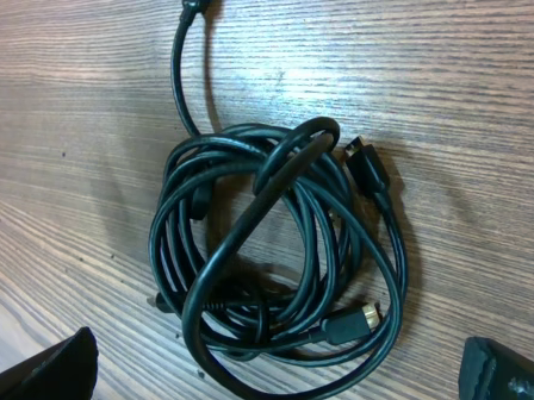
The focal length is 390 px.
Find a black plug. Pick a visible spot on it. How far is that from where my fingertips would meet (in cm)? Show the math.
Where the fingertips would meet: pixel (283, 355), depth ~ 9.5 cm
Black plug: pixel (364, 162), depth ~ 17.0 cm
Ahead = object depth - fingertip depth = 17.0 - 9.5 = 7.5 cm
Right of the fingertips ~ 3.5 cm
Down from the fingertips ~ -5.7 cm
Distance = sqrt(ahead**2 + right**2 + down**2) = sqrt(7.5**2 + 3.5**2 + (-5.7)**2) = 10.0 cm
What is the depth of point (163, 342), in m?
0.27
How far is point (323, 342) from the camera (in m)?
0.20
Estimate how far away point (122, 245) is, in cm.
28.6
